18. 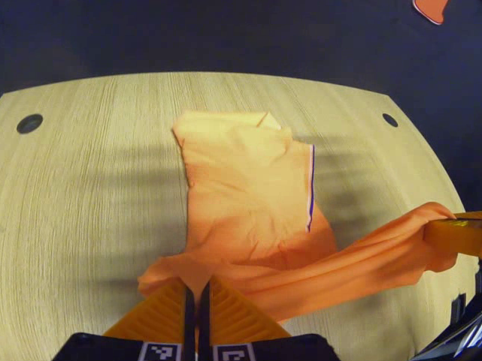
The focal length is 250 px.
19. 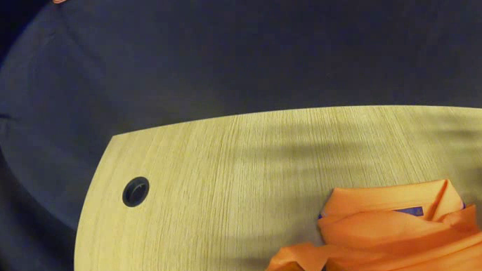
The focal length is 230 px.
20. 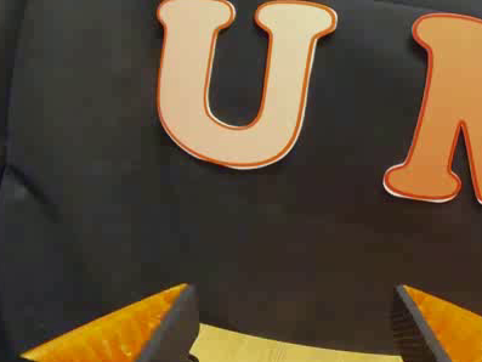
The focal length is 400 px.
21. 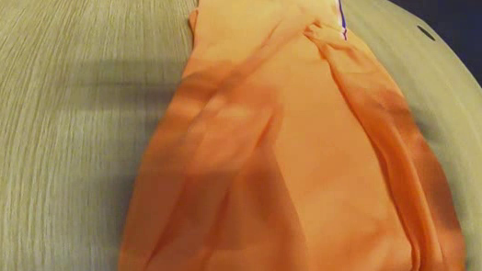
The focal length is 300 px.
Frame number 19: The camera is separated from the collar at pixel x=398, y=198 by 0.202 m.
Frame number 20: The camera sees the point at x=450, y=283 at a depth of 0.589 m.
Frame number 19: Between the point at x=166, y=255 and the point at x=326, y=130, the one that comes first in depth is the point at x=166, y=255.
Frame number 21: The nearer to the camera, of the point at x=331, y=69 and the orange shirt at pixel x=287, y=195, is the orange shirt at pixel x=287, y=195.
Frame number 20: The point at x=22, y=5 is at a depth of 0.632 m.
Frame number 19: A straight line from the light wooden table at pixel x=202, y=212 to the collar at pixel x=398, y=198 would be 0.249 m long.
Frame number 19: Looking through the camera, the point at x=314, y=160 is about 0.285 m away.
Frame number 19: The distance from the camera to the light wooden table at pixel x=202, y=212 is 0.279 m.
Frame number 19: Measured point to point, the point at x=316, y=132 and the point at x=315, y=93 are 0.075 m apart.
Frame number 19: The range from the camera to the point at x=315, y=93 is 0.337 m.
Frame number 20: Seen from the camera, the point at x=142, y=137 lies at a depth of 0.765 m.
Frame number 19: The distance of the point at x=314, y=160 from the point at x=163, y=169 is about 0.245 m.
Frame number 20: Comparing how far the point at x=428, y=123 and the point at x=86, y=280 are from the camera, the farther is the point at x=86, y=280.
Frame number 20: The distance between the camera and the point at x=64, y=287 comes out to 0.764 m.
